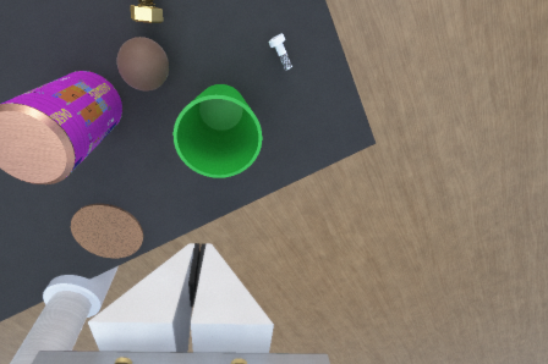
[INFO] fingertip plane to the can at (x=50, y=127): 9.6 cm
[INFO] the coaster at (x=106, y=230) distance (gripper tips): 31.8 cm
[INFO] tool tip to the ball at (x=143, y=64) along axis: 17.1 cm
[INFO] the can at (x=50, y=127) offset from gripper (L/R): left: 11.4 cm
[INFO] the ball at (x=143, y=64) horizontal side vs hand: left
